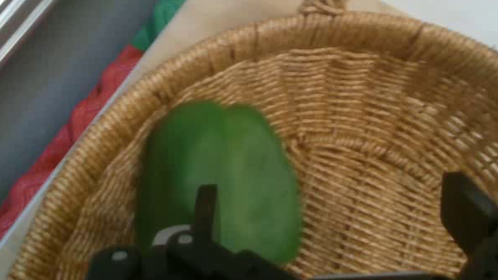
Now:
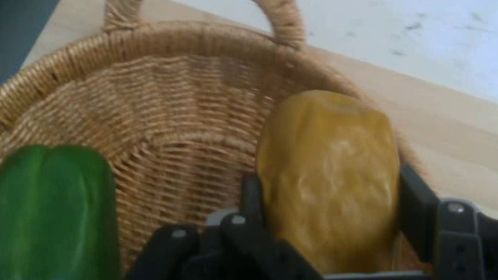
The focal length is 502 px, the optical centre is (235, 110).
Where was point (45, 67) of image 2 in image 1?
[227, 43]
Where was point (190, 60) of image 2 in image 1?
[379, 60]
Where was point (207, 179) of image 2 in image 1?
[361, 196]
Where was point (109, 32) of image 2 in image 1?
[307, 14]
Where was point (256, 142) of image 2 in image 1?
[426, 165]
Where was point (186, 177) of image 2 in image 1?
[336, 188]
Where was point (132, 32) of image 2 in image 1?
[333, 18]
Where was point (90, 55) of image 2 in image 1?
[277, 36]
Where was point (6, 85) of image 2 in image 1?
[182, 55]
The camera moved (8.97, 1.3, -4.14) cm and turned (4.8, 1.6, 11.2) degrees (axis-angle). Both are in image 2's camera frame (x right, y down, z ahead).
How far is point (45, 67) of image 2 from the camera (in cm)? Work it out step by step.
Match in image 1: (227, 43)
Lens distortion: small
With the camera's turn undone = (227, 43) rotated by (-4.8, -1.6, -11.2) degrees = (204, 89)
Shift in x = 204 - 45 = 159 px
Pixels from centre = 204 - 235 = -31 px
Depth = (focal length · move right - pixels from centre · move ahead) / shift = (502 · 8.97 - (-31) · (-4.14)) / 159 = (4502.94 - 128.34) / 159 = 4374.6 / 159 = 27.5 cm
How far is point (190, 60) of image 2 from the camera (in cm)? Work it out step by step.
Match in image 1: (379, 60)
Lens distortion: small
With the camera's turn undone = (379, 60) rotated by (-4.8, -1.6, -11.2) degrees = (355, 77)
Shift in x = 355 - 190 = 165 px
Pixels from centre = 355 - 235 = 120 px
Depth = (focal length · move right - pixels from centre · move ahead) / shift = (502 · 8.97 - 120 · (-4.14)) / 165 = (4502.94 - (-496.8)) / 165 = 4999.74 / 165 = 30.3 cm
